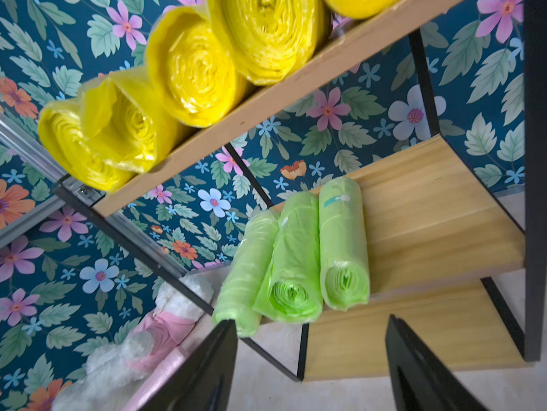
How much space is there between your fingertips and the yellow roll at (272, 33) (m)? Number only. 0.127
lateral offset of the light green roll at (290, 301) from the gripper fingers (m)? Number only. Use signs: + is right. -0.014
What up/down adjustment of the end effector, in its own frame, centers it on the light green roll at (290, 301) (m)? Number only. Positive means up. -0.088
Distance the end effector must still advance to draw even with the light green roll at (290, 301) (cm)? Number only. 9.1
